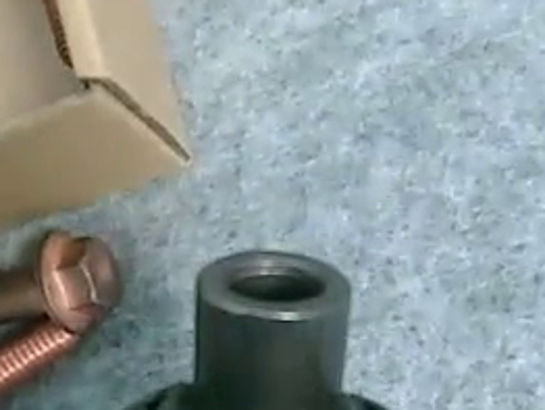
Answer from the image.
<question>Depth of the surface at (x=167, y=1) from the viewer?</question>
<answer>I'd estimate 8.2 inches.</answer>
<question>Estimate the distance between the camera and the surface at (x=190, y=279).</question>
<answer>Around 7.6 inches.</answer>
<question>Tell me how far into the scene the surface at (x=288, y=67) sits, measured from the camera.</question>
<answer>It's about 7.8 inches away.</answer>
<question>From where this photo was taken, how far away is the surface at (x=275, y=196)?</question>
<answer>Looks like 7.6 inches.</answer>
